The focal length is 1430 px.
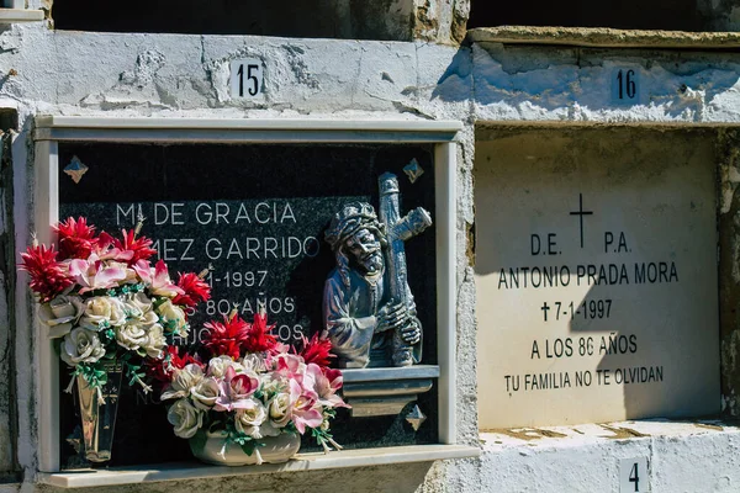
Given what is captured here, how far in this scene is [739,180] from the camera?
6148mm

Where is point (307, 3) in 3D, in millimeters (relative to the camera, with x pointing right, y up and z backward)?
(-270, 1056, -6199)

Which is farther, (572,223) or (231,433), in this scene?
(572,223)

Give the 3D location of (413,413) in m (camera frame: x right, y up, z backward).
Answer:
(0.16, -0.63, -5.36)

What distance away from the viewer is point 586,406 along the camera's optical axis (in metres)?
6.01

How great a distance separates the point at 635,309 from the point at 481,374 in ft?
2.57

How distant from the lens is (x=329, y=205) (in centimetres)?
525

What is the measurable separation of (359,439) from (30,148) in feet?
5.20

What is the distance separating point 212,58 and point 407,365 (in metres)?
1.34

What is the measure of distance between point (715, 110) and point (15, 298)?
2926mm

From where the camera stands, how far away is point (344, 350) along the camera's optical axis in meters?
5.21

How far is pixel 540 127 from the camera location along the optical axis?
584cm

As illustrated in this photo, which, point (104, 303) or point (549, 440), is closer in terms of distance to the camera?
point (104, 303)

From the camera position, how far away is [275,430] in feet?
16.0

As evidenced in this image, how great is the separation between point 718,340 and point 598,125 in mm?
1180

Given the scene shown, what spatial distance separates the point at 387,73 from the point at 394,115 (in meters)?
0.16

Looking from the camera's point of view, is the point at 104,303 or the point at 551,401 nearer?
the point at 104,303

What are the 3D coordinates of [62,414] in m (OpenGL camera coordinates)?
(-1.05, -0.57, -4.87)

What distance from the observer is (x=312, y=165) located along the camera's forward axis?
5219 mm

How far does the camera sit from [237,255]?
5117 millimetres

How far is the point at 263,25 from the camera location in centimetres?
648
